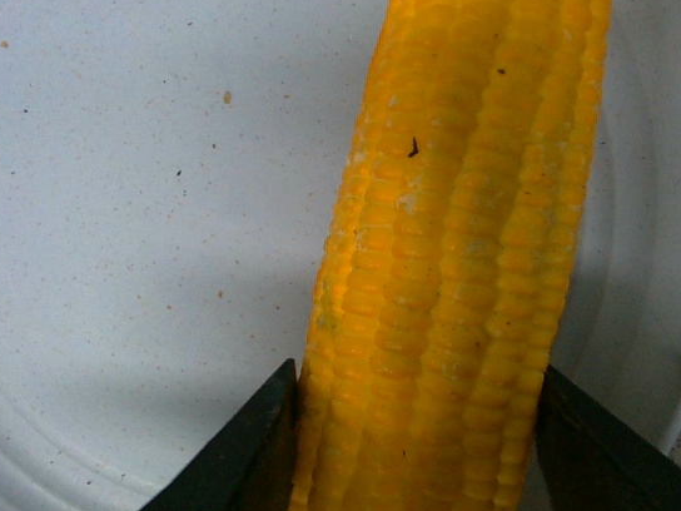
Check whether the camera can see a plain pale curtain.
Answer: Nope.
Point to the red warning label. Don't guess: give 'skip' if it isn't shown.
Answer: skip
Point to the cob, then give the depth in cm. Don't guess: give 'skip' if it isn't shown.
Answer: (462, 266), 7.8 cm
